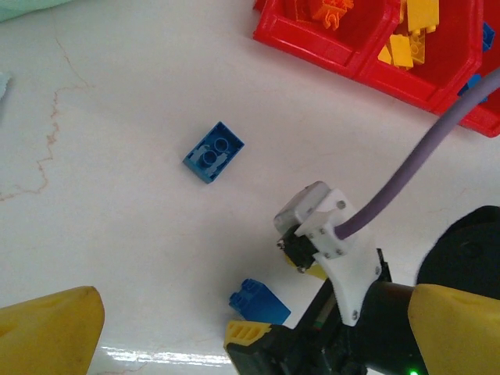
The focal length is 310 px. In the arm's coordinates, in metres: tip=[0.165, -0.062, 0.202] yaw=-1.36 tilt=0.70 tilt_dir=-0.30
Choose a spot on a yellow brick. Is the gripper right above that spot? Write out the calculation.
Yellow brick: at (398, 42)
Spot straight below the gripper: (170, 258)
Offset right in the image ≈ 0.249 m
Offset up in the image ≈ 0.241 m
Image right, in the arm's axes = (cos(yaw), sin(yaw)) = (cos(-1.36), sin(-1.36)) = (0.209, -0.978)
Image up, in the arm's axes = (-sin(yaw), cos(yaw)) = (0.978, 0.209)
Move = offset right × image right + offset up × image up = 0.249 × (0.209, -0.978) + 0.241 × (0.978, 0.209) = (0.288, -0.193) m
Target = tip + move = (0.165, -0.062) + (0.288, -0.193) = (0.453, -0.255) m
Distance to move = √(0.288² + (-0.193)²) = 0.347 m
Lined up (within 0.02 m)? 0.347 ≥ 0.02, so no
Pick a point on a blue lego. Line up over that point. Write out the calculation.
Blue lego: at (212, 154)
Spot straight below the gripper: (170, 258)
Offset right in the image ≈ 0.031 m
Offset up in the image ≈ 0.092 m
Image right, in the arm's axes = (cos(yaw), sin(yaw)) = (cos(-1.36), sin(-1.36)) = (0.209, -0.978)
Image up, in the arm's axes = (-sin(yaw), cos(yaw)) = (0.978, 0.209)
Move = offset right × image right + offset up × image up = 0.031 × (0.209, -0.978) + 0.092 × (0.978, 0.209) = (0.096, -0.011) m
Target = tip + move = (0.165, -0.062) + (0.096, -0.011) = (0.261, -0.073) m
Distance to move = √(0.096² + (-0.011)²) = 0.097 m
Lined up before the move (within 0.02 m)? 0.097 ≥ 0.02, so no
